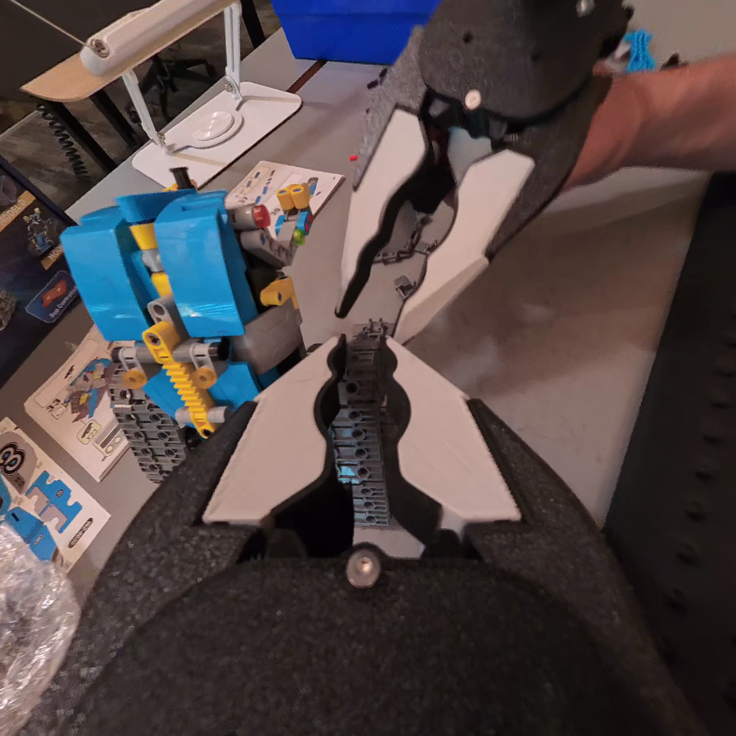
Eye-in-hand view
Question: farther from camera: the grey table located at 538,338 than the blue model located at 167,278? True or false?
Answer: true

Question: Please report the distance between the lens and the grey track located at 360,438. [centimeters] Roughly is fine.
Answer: ~16 cm

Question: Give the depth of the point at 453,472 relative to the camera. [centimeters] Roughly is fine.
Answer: ~7 cm

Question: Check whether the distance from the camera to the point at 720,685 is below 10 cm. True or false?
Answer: false

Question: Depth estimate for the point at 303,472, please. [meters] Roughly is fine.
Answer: ~0.07 m

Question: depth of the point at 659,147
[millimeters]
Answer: ~188 mm

